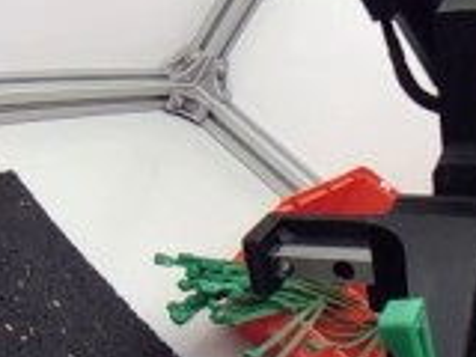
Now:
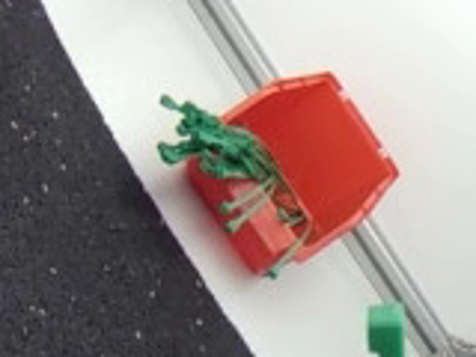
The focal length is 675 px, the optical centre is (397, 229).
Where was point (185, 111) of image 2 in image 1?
[185, 263]
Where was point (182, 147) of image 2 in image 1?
[190, 302]
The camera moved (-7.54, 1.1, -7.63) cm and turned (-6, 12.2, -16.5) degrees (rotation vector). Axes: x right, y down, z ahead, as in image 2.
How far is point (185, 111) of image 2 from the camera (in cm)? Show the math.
Match in image 1: (185, 263)
Lens distortion: too large to triangulate
Estimated depth: about 48.3 cm
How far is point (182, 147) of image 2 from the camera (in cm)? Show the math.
Match in image 1: (190, 302)
Lens distortion: too large to triangulate
Estimated depth: about 48.5 cm
